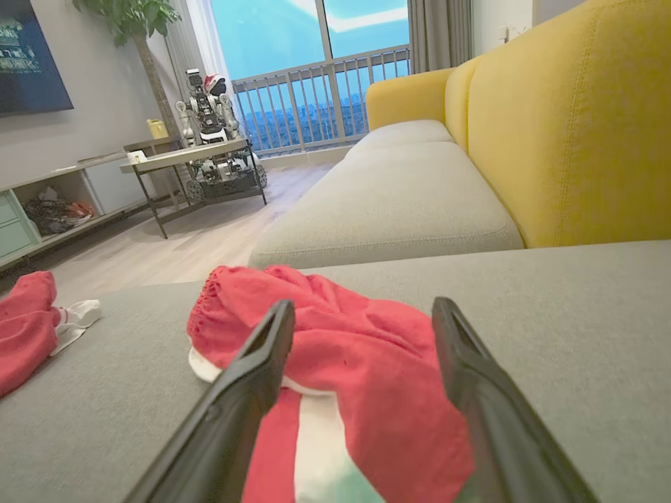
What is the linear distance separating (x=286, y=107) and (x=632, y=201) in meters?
3.641

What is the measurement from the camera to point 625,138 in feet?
1.415

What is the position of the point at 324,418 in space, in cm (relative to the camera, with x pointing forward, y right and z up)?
(19.5, -0.6, -9.4)

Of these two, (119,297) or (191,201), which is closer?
(119,297)

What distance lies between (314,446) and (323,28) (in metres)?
3.847

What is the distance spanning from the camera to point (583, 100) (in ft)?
1.432

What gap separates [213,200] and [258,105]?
5.331 ft

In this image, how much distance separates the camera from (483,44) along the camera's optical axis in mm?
2328

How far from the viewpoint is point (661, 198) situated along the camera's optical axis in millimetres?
445

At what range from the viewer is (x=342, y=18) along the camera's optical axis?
3.258 m

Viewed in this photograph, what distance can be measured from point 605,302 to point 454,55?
3.306 meters

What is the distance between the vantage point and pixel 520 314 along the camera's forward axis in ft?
0.986

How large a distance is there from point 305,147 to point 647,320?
377.6cm

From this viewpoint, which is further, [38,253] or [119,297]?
[38,253]

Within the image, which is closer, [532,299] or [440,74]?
[532,299]

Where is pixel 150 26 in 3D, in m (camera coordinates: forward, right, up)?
(2.755, -1.454, 1.777)

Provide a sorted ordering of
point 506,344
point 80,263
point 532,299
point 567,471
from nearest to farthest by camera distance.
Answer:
point 567,471 < point 506,344 < point 532,299 < point 80,263

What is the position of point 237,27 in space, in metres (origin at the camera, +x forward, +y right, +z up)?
(3.487, -0.979, 2.243)

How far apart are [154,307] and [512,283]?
0.446 metres

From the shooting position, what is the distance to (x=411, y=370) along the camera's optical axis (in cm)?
17.4

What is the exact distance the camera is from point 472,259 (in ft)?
1.374

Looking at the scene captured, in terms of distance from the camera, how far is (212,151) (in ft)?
6.744

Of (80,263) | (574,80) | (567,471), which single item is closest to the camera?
(567,471)
